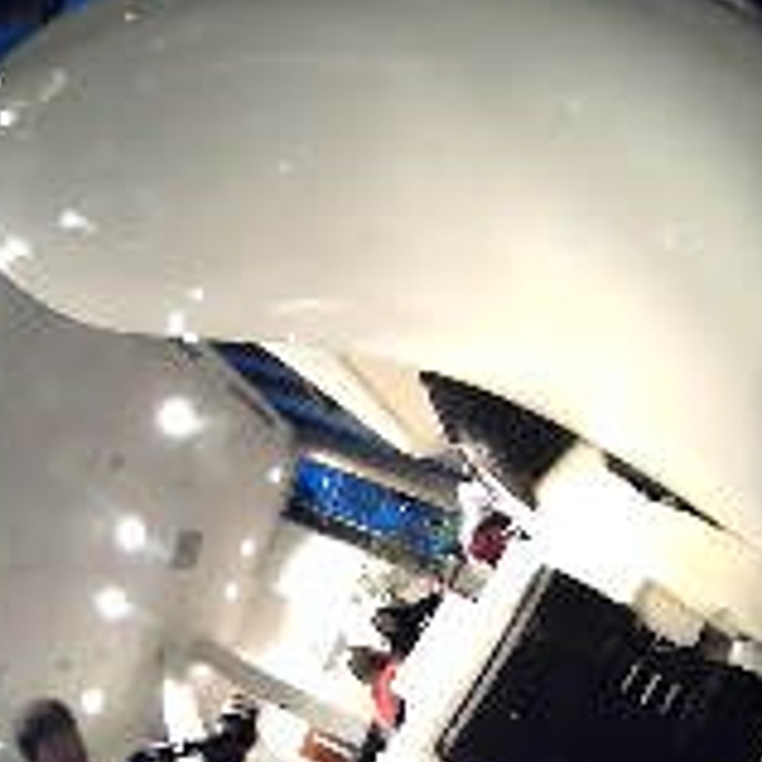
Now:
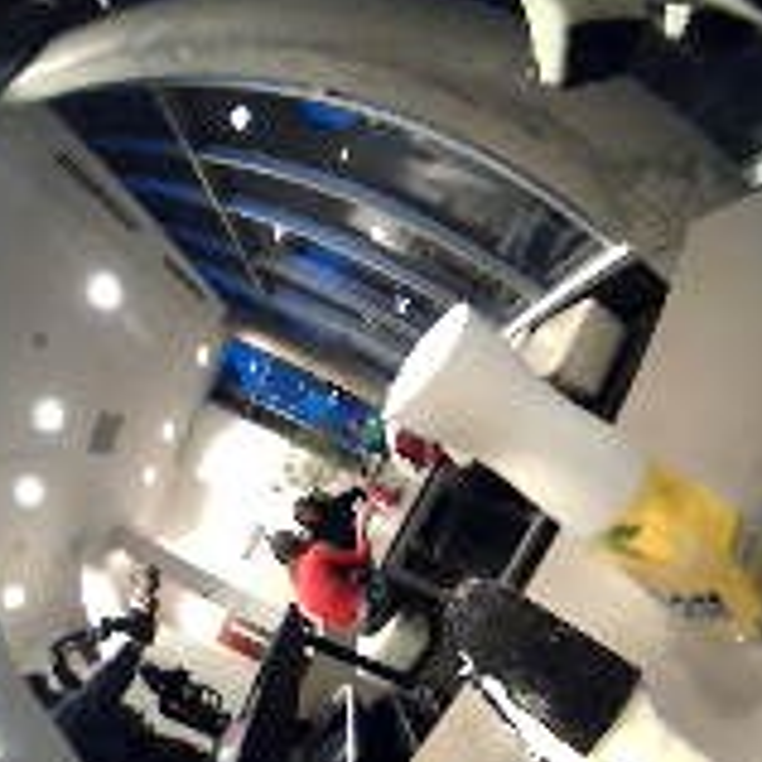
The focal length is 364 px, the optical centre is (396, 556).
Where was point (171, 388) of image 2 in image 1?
[247, 507]
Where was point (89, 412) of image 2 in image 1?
[167, 530]
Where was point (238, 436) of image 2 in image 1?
[315, 552]
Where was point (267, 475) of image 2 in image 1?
[345, 588]
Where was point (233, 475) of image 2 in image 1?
[312, 590]
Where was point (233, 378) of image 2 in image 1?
[307, 496]
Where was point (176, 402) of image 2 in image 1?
[252, 521]
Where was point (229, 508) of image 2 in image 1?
[308, 622]
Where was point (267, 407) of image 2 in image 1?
[341, 521]
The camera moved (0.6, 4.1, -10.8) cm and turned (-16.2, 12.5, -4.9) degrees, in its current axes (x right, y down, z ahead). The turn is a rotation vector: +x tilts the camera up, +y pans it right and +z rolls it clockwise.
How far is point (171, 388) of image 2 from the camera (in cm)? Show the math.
Same point in image 1: (247, 507)
Lens distortion: too large to triangulate
Depth ≈ 443.8 cm
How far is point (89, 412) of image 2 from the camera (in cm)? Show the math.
Same point in image 1: (167, 530)
Lens distortion: too large to triangulate
Depth ≈ 320.1 cm
